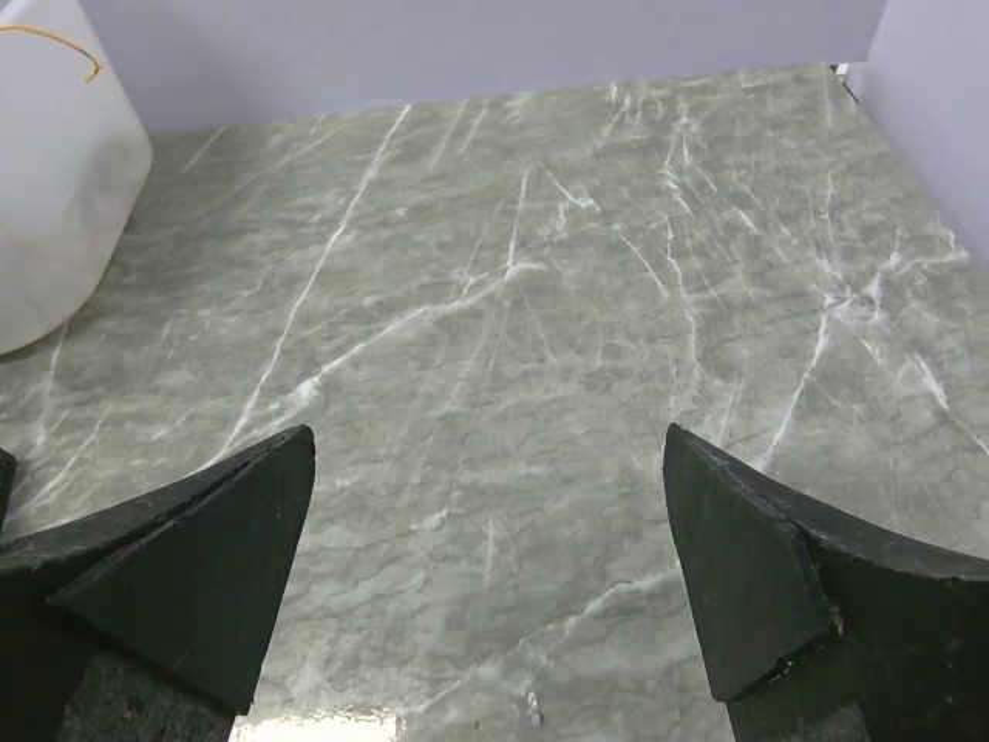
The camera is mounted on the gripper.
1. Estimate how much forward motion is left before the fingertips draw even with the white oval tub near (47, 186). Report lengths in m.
around 0.19 m
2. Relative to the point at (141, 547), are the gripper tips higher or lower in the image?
higher
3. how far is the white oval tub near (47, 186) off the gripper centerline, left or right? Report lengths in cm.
left: 24 cm
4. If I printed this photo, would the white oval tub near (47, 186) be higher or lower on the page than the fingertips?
higher
